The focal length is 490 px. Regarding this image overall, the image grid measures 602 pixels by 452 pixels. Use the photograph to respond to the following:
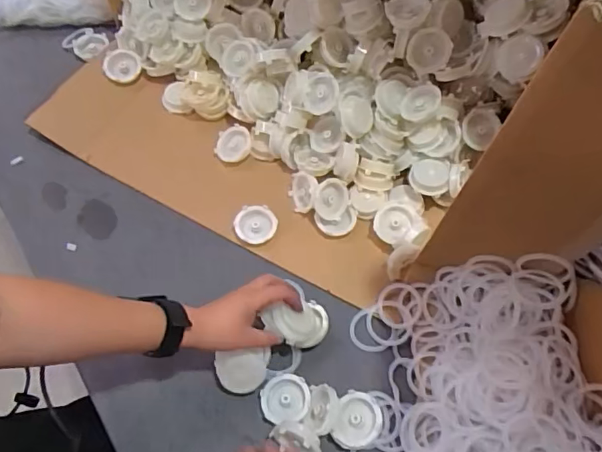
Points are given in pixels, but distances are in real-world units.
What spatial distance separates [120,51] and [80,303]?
512 millimetres

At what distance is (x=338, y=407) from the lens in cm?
56.8

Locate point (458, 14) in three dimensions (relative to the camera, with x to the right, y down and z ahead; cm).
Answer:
(21.6, -29.0, 66.7)

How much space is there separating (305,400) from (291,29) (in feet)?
1.778

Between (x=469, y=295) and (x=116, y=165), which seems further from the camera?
(x=116, y=165)

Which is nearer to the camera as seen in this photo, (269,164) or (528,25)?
(528,25)

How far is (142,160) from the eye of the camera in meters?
0.750

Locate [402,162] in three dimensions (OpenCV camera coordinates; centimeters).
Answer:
(14.9, -9.3, 71.7)

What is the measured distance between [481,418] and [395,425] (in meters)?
0.101

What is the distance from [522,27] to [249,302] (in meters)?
0.469

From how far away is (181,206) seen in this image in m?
0.715

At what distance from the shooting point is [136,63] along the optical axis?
794 mm

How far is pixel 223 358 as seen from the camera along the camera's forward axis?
57.7 cm

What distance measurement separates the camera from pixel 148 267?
695 mm

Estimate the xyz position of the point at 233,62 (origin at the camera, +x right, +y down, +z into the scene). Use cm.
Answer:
(-10.6, -25.5, 75.8)

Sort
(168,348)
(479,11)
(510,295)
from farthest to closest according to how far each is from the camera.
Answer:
1. (479,11)
2. (510,295)
3. (168,348)

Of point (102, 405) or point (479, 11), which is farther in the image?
point (479, 11)

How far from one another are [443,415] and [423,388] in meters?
0.046

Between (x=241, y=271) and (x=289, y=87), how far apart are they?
28.0 cm

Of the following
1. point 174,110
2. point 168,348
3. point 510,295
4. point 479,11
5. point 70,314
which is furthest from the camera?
point 174,110

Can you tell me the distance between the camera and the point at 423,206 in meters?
0.705

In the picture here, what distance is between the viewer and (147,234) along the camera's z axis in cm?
69.1

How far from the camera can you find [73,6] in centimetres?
82.8
